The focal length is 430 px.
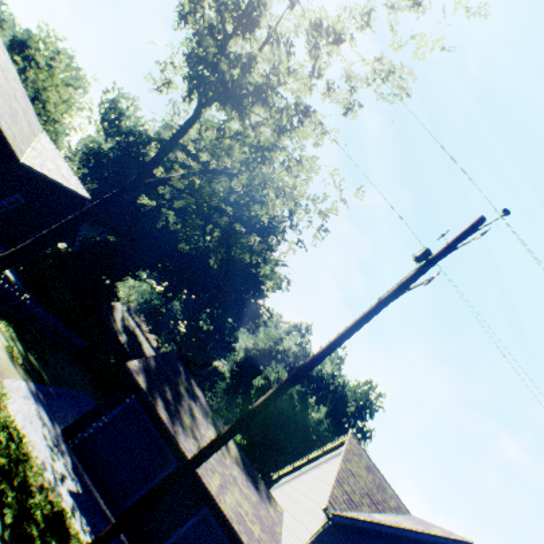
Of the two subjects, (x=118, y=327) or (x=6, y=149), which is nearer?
(x=6, y=149)

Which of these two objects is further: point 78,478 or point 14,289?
point 14,289

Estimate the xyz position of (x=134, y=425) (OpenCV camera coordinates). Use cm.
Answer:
(-583, 647, 1942)

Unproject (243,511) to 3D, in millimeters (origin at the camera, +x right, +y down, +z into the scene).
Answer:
(-1148, 10238, 19658)

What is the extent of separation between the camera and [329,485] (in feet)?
75.2

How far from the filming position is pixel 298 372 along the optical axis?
824 cm

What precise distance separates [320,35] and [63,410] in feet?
66.1

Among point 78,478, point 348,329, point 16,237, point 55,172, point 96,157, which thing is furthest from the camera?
point 96,157

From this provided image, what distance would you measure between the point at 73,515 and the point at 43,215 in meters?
18.3

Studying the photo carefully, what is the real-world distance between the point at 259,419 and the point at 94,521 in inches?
1525

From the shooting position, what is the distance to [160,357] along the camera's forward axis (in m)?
22.7

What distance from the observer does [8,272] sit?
3213cm

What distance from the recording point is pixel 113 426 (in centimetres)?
1925

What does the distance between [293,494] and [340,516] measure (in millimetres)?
6436

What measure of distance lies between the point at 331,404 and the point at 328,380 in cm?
567

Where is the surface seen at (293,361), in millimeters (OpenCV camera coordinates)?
(2963, 11387, 56845)

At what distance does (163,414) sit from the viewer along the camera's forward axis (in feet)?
61.4

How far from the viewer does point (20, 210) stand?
2461cm

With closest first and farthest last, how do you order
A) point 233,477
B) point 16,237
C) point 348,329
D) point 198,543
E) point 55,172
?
point 348,329, point 198,543, point 233,477, point 55,172, point 16,237

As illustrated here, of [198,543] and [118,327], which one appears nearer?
[198,543]

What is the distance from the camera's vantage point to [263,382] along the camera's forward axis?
53.0 meters

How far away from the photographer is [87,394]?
31.8 metres

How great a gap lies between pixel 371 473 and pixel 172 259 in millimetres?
30358
